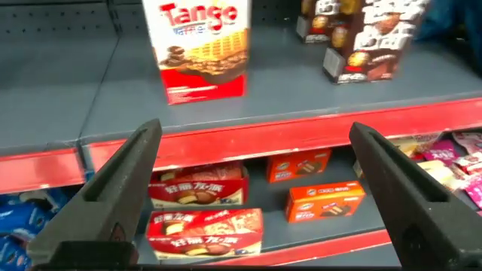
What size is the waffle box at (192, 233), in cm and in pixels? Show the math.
Actual size ~ 22.9 cm
Endpoints: (146, 235), (262, 231)
Size in pixels = sqrt((262 - 146)**2 + (235 - 231)**2) = 116 px
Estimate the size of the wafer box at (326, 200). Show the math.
Actual size ~ 17.8 cm
Endpoints: (287, 205), (363, 197)
Size in pixels = sqrt((363 - 287)**2 + (205 - 197)**2) = 76 px
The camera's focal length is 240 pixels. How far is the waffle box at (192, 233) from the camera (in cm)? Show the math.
Distance = focal length * actual size / size in pixels = 240 * 22.9 / 116 = 47.4 cm
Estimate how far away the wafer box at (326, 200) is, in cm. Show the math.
Distance = focal length * actual size / size in pixels = 240 * 17.8 / 76 = 56.2 cm
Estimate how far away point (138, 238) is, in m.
0.573
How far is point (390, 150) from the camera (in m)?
0.099
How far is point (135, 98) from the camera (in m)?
0.319
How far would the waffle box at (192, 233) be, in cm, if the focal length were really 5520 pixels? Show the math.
Distance = focal length * actual size / size in pixels = 5520 * 22.9 / 116 = 1089.7 cm
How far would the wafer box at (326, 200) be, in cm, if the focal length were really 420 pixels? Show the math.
Distance = focal length * actual size / size in pixels = 420 * 17.8 / 76 = 98.4 cm
